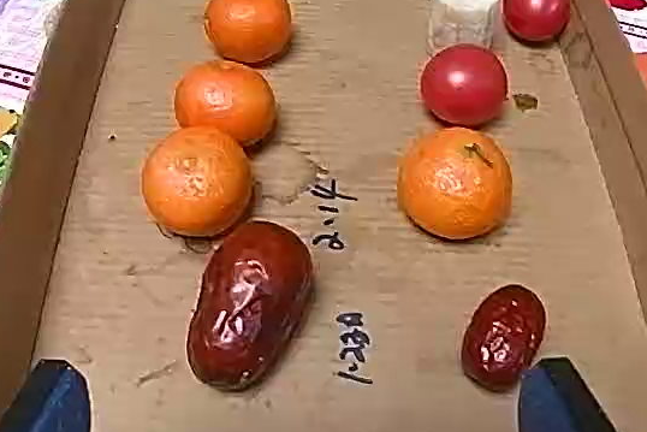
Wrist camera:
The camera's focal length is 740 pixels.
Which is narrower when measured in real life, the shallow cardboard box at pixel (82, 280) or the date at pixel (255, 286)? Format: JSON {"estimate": "date"}
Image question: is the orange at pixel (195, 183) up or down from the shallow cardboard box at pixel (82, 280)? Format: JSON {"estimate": "up"}
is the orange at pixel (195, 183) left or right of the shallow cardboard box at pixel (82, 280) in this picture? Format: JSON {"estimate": "right"}
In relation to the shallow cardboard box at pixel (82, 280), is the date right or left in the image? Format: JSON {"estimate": "right"}
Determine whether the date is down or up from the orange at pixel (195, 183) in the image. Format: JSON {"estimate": "down"}
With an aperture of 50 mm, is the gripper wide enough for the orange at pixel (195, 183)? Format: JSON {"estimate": true}
